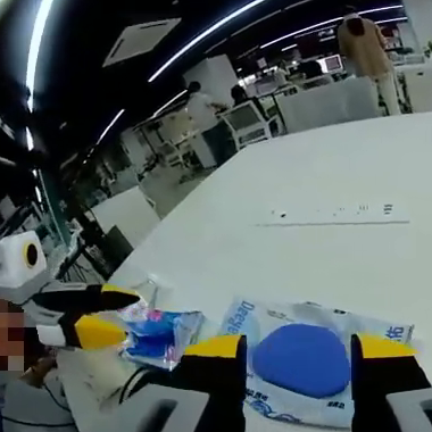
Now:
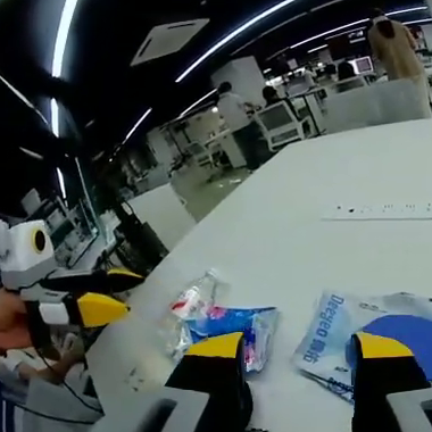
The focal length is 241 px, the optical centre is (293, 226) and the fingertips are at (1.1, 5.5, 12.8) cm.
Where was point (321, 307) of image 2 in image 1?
[230, 313]
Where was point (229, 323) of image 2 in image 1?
[162, 325]
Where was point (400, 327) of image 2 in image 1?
[302, 337]
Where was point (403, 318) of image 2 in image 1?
[307, 328]
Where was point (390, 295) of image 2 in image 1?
[298, 303]
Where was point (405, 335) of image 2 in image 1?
[307, 345]
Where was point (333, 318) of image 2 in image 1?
[242, 324]
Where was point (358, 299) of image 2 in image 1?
[267, 307]
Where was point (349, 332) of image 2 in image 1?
[256, 339]
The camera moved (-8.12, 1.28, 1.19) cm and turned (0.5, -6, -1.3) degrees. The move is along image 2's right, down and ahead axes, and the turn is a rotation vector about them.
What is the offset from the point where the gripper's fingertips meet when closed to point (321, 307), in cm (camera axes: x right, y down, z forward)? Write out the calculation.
Same point in image 1: (230, 313)
Lens distortion: too large to triangulate
Estimated depth ≈ 26.5 cm
Right of the camera ≈ 3.2 cm
Down from the camera ≈ 9.3 cm
Offset = (right, down, depth) - fingertips = (3.2, 9.3, 26.5) - (1.1, 5.5, 12.8) = (2.1, 3.8, 13.7) cm
Would closing now pinch that exact spot? no
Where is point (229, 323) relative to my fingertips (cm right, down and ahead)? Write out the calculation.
Same point in image 1: (162, 325)
Lens distortion: too large to triangulate
Estimated depth ≈ 32.3 cm
Right of the camera ≈ -9.4 cm
Down from the camera ≈ 14.2 cm
Offset = (right, down, depth) - fingertips = (-9.4, 14.2, 32.3) - (1.1, 5.5, 12.8) = (-10.5, 8.7, 19.5) cm
Would closing now pinch that exact spot? no
